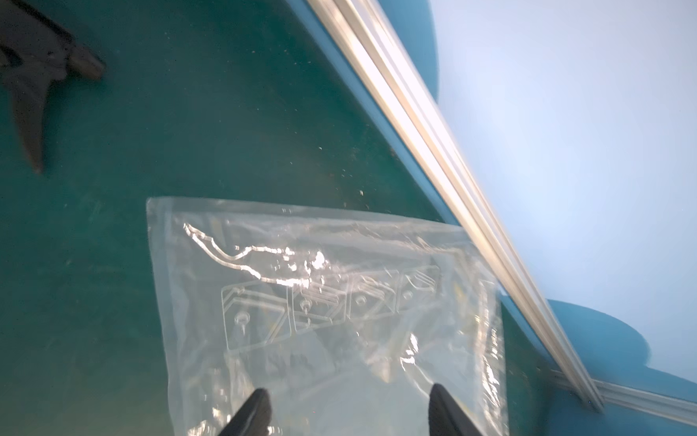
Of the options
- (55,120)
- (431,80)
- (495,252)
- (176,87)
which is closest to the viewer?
(55,120)

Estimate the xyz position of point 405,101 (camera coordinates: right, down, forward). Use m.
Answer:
(0.053, -0.099, 0.245)

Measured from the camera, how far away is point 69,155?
157 mm

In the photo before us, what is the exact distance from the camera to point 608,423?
1.853 ft

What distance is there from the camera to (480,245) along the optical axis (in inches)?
13.49

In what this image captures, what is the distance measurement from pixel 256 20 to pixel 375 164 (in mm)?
173

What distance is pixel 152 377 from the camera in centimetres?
17.2

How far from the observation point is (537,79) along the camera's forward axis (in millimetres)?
234

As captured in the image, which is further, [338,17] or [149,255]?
[338,17]

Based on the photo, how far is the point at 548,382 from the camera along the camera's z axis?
642mm

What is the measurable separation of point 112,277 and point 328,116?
216 millimetres

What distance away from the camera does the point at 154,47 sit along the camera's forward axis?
0.616ft

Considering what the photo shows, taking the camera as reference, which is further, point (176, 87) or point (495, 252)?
point (495, 252)

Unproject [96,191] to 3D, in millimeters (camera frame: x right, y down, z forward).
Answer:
(-154, -15, 164)

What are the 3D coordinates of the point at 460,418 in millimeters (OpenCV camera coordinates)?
(32, 53, 74)

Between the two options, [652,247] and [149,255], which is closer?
[149,255]

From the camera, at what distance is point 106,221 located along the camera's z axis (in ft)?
0.542

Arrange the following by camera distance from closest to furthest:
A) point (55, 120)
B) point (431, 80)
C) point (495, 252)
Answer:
1. point (55, 120)
2. point (431, 80)
3. point (495, 252)

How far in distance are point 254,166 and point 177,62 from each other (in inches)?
3.34

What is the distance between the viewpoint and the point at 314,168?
26.3 centimetres

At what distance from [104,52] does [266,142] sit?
11.1cm

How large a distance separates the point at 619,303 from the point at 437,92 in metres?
0.435

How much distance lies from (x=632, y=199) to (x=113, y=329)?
0.472m
